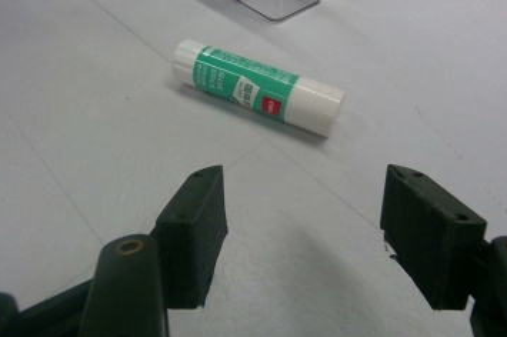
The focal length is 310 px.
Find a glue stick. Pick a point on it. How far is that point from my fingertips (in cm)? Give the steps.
Where the fingertips would meet: at (301, 189), depth ≈ 11.2 cm
Glue stick: at (299, 100), depth ≈ 15.8 cm
Forward = object depth - fingertip depth = 15.8 - 11.2 = 4.6 cm
Right of the fingertips ≈ 0.3 cm
Down from the fingertips ≈ -4.2 cm
Distance = √(forward² + right² + down²) = √(4.6² + 0.3² + (-4.2)²) = 6.2 cm
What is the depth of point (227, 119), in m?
0.177
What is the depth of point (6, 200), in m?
0.140
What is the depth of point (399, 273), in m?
0.133
